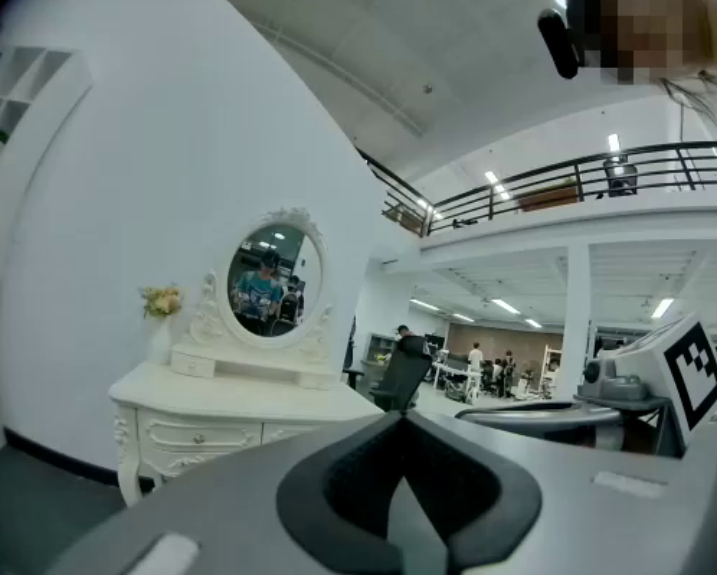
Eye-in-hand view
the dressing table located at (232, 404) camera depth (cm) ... 62
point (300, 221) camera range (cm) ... 110
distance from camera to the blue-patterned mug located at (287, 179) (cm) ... Blue-patterned mug not found.
